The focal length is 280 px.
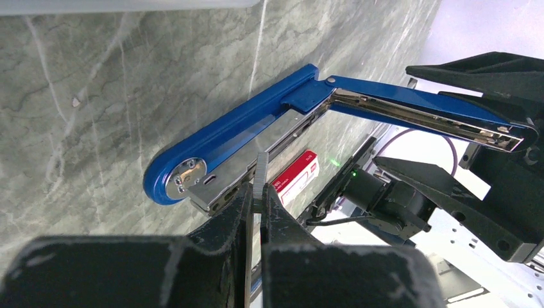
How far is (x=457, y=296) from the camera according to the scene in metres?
0.66

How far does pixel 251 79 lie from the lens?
174 mm

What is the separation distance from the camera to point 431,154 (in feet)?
2.29

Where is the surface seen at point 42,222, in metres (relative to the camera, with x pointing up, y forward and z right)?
(-0.028, 0.116, -0.097)

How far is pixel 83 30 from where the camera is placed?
93 millimetres

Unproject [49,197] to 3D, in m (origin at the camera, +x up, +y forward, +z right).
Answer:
(-0.017, 0.113, -0.091)

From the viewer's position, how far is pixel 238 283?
66 mm

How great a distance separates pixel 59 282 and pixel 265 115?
167 mm

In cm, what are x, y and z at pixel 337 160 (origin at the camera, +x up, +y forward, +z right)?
(-0.7, 43.2, 10.3)

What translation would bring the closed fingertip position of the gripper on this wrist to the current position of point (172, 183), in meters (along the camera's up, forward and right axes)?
(0.002, 0.003, -0.048)

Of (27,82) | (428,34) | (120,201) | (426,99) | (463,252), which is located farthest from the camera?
(428,34)

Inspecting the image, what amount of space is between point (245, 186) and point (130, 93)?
6.5 cm

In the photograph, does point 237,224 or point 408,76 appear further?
point 408,76

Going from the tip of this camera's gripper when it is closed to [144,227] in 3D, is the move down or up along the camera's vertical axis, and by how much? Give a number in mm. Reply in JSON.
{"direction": "down", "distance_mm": 26}

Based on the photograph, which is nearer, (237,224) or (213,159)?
(237,224)

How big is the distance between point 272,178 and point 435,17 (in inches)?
16.93

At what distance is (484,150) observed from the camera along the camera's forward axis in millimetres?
238

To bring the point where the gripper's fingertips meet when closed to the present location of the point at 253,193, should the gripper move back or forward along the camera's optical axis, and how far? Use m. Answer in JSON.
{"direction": "back", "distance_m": 0.024}

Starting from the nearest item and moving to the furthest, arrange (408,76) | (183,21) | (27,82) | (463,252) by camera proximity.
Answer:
1. (27,82)
2. (183,21)
3. (463,252)
4. (408,76)

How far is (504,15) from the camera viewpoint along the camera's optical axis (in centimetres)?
43.9

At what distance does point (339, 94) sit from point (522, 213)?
0.16 meters

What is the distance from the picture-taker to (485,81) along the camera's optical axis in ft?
0.62

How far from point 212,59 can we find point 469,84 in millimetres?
179

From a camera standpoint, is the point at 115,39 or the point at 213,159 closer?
the point at 115,39

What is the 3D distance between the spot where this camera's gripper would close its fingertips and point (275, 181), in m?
0.13

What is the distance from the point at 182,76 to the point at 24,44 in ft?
0.20

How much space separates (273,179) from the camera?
0.915ft
